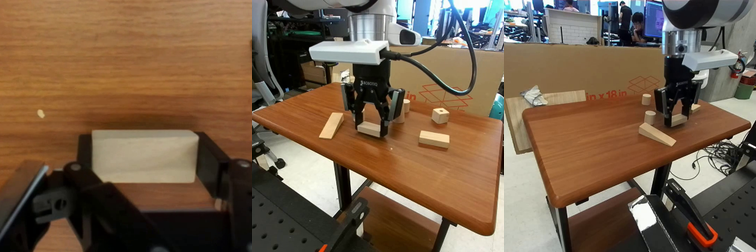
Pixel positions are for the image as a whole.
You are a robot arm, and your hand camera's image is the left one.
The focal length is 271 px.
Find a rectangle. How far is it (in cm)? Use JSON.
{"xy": [145, 156], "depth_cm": 15.7}
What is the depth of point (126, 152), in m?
0.156
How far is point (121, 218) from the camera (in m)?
0.083
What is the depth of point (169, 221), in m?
0.091
